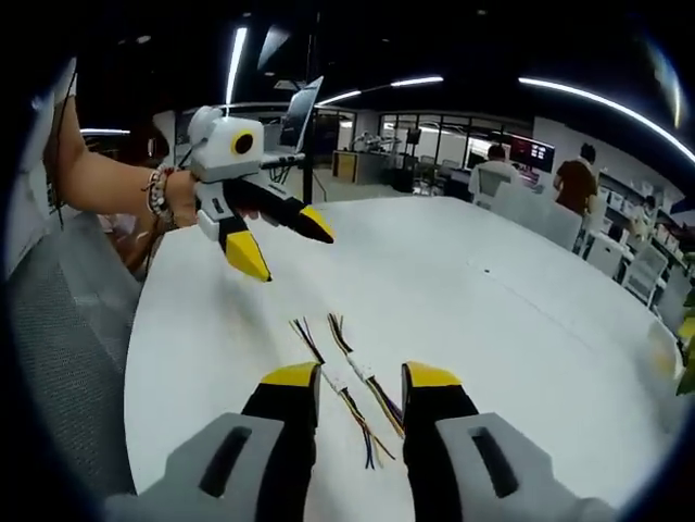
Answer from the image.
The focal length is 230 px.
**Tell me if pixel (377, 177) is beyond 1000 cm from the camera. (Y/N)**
N.

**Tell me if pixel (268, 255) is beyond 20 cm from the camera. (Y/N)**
Y.

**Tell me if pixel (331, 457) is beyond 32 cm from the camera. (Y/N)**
N.

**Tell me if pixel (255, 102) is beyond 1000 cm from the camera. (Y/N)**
N.

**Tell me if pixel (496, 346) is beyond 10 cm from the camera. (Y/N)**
Y.

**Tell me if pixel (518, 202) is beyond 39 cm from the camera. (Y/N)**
Y.

